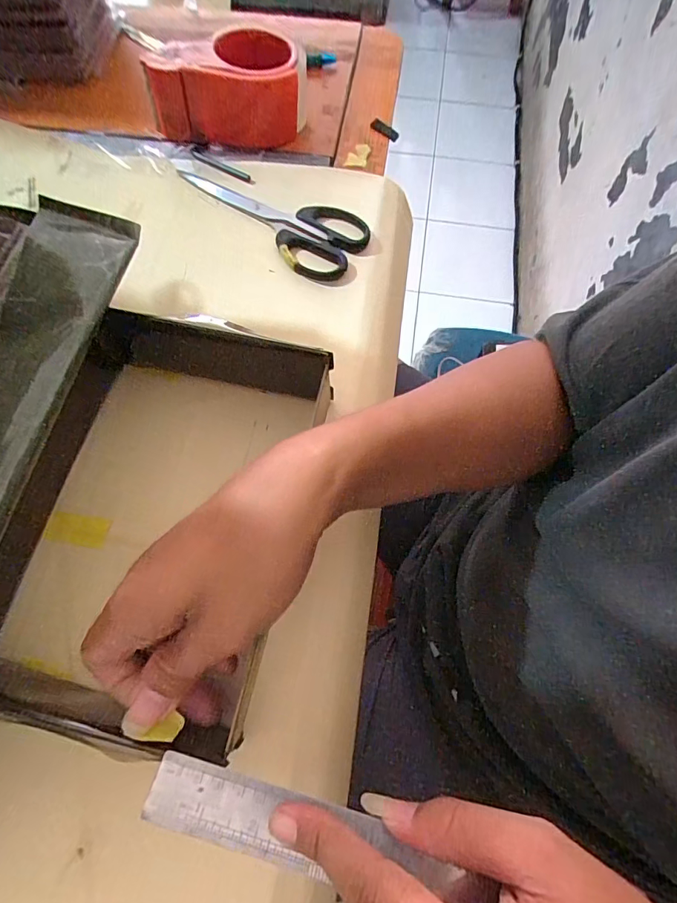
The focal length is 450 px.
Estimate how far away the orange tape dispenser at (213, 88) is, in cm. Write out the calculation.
Opposite edges: (147, 84), (306, 85)
Real size ≈ 15.0 cm
Apparent size = √((306 − 147)² + (85 − 84)²) = 159 px
Depth = focal length × real size ÷ apparent size = 450 × 15.0 ÷ 159 = 42.5 cm
